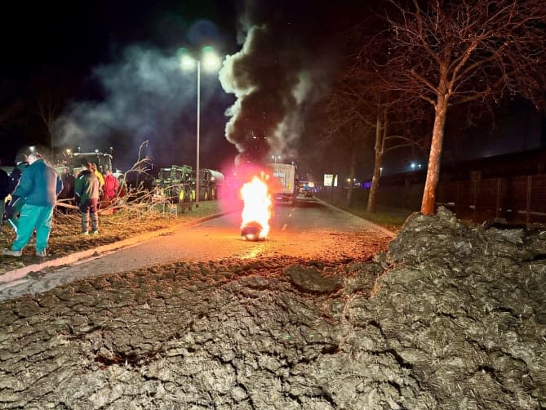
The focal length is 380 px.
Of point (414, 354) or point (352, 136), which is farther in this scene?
point (352, 136)

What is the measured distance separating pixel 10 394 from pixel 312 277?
406cm

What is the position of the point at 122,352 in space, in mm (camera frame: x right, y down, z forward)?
(-1360, 1332, 3379)

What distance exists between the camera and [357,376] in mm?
2978

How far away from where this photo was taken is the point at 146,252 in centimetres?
838

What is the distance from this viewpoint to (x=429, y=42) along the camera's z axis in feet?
40.2

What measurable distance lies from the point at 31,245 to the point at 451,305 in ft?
26.3

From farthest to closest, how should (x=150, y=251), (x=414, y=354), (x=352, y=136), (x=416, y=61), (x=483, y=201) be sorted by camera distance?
(x=352, y=136) → (x=483, y=201) → (x=416, y=61) → (x=150, y=251) → (x=414, y=354)

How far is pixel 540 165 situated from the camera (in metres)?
15.9

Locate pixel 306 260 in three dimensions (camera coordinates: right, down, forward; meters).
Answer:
(0.66, 1.10, 7.65)

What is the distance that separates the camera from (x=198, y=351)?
3.19 m

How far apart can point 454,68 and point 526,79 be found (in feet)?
8.38

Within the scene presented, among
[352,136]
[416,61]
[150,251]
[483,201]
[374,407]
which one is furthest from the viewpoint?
[352,136]

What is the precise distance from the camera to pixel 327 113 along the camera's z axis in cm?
2053

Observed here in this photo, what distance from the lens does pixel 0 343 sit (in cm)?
355

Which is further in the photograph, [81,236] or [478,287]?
[81,236]

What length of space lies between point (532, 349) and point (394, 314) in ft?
3.57

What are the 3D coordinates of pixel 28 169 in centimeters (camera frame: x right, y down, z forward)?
(-441, -64, 663)

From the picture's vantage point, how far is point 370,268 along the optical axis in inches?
215

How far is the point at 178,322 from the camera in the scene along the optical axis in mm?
3991

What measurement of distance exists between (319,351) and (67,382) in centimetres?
206

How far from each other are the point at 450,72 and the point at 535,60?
284 cm

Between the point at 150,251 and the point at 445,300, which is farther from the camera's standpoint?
the point at 150,251
